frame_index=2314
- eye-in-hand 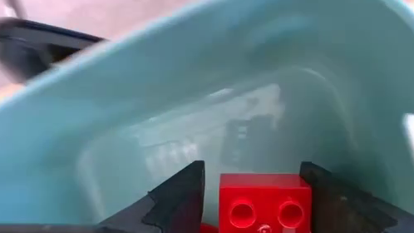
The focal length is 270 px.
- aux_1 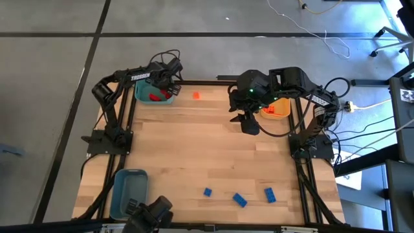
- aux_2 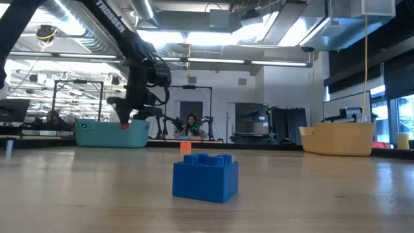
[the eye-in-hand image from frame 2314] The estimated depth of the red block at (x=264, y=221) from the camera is 9 cm.
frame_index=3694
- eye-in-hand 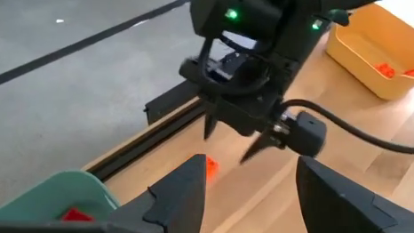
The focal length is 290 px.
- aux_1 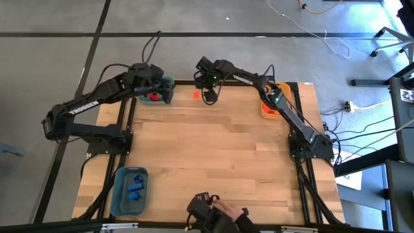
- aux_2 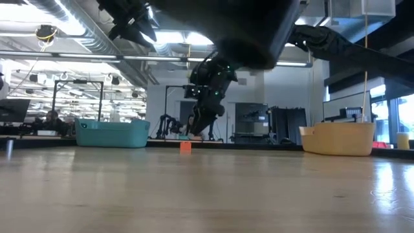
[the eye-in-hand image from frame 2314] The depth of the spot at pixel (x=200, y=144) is 17 cm.
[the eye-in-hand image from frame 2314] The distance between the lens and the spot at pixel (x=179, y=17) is 9 cm.
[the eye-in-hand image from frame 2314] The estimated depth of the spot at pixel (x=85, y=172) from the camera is 20 cm.
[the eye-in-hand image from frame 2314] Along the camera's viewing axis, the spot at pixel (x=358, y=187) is 14 cm out.
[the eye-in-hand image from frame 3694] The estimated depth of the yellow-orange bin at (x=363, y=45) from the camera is 63 cm.
